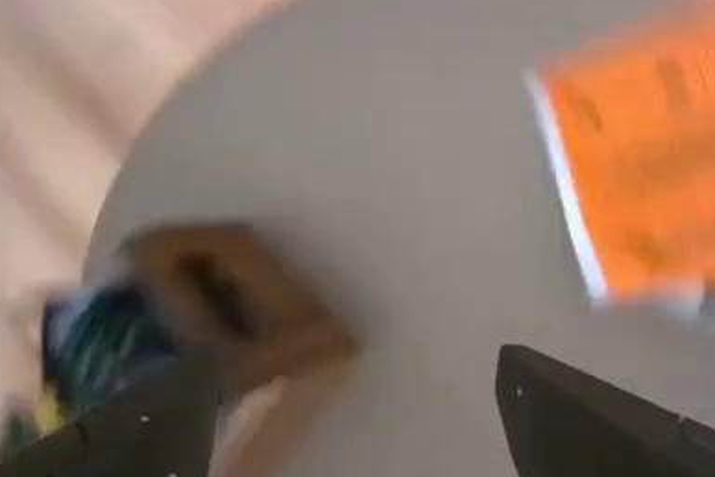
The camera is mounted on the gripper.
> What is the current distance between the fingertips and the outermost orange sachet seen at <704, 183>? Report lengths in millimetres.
The outermost orange sachet seen at <704, 183> is 102 mm away.
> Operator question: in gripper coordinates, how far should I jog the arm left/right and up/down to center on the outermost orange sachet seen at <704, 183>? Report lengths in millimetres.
The alignment correction needed for the outermost orange sachet seen at <704, 183> in the end effector's frame is 87 mm to the right and 24 mm up.
